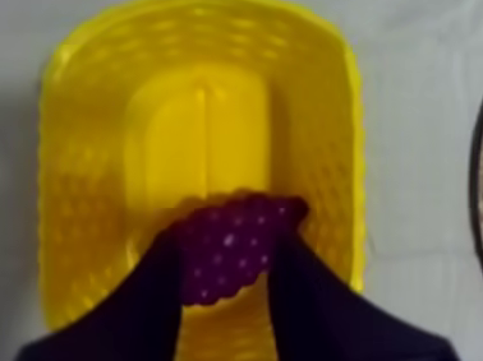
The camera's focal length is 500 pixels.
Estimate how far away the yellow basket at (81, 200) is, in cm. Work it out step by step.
Physical size ≈ 18.9 cm
Edge pixels: (39, 164), (363, 147)
Apparent size = sqrt((363 - 39)^2 + (164 - 147)^2) = 324 px
Distance = focal length * physical size / apparent size = 500 * 18.9 / 324 = 29.2 cm
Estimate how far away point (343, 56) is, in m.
0.278
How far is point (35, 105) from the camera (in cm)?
39.3
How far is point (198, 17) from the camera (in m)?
0.307
